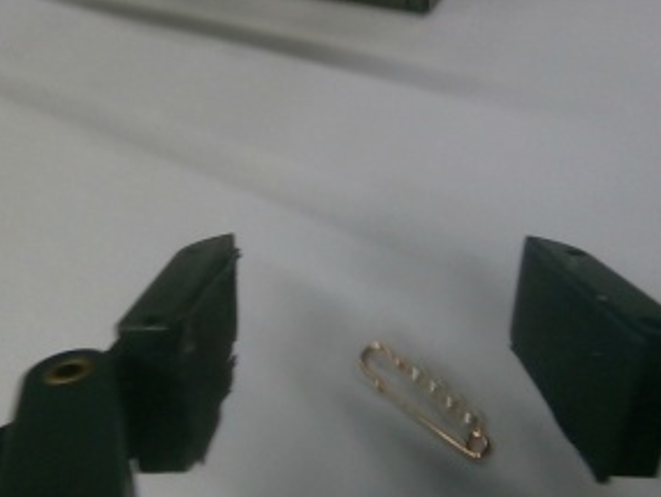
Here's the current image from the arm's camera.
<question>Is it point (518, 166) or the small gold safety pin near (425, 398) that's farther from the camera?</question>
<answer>Point (518, 166).</answer>
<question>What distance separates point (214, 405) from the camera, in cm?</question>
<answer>8.2 centimeters.</answer>
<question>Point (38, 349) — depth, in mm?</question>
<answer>156 millimeters.</answer>
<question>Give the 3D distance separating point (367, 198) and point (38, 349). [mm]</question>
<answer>114 millimeters.</answer>
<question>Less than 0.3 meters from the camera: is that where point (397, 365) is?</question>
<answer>Yes.</answer>
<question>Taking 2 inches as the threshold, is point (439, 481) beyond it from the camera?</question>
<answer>Yes.</answer>
